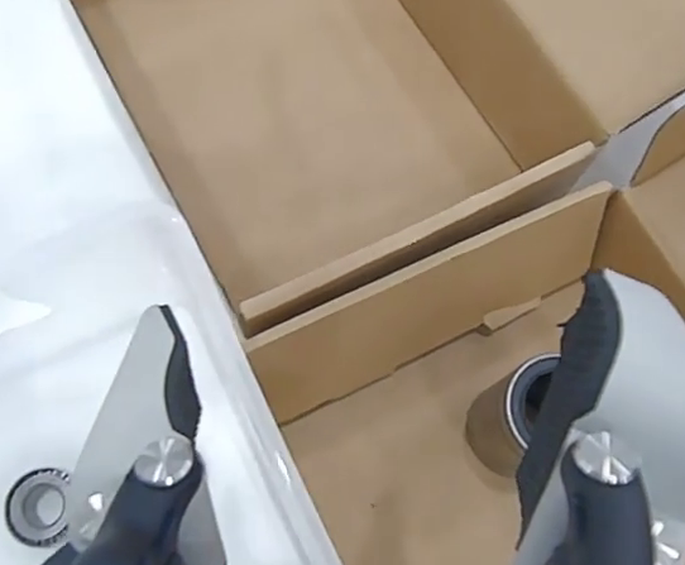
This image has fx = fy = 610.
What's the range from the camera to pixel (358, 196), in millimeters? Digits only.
366

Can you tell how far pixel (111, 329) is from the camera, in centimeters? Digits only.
33.8

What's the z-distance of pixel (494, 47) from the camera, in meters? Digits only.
0.358

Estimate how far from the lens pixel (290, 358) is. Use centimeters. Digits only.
27.8

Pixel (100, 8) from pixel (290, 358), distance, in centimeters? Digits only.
29.0

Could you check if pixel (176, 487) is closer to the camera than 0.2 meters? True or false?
True.

